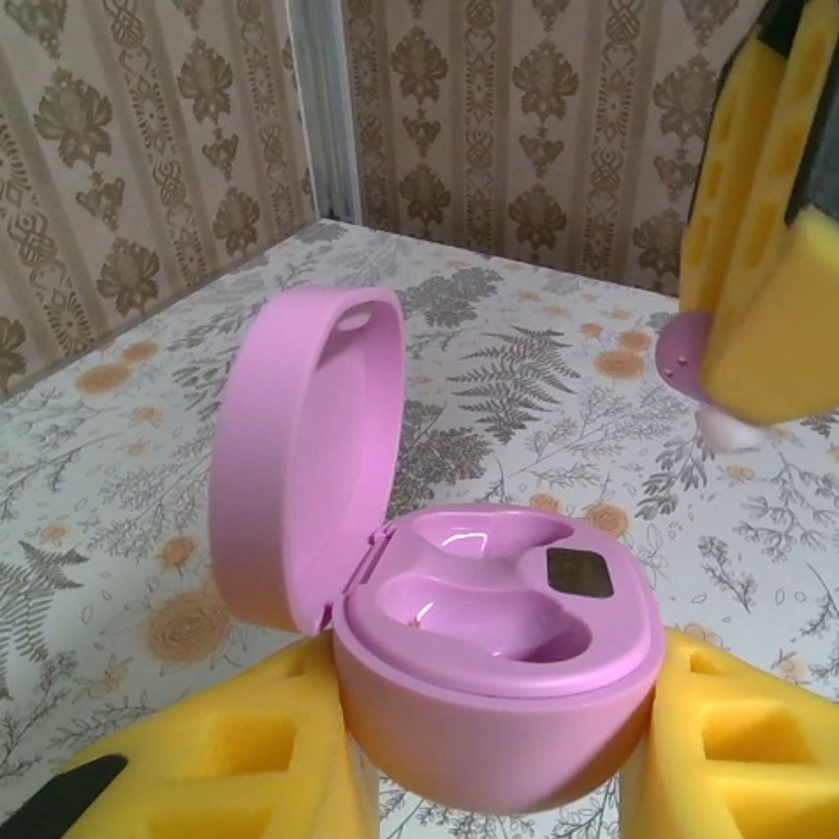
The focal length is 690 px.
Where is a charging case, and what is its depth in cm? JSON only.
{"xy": [498, 632], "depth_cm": 8.2}
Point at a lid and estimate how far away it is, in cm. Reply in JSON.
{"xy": [284, 456], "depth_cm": 6.1}
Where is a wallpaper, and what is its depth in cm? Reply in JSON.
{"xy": [111, 145], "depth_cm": 57.3}
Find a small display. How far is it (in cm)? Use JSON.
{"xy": [576, 572], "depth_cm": 9.1}
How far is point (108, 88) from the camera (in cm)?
55.6
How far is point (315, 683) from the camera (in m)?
0.074
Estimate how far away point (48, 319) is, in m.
0.567
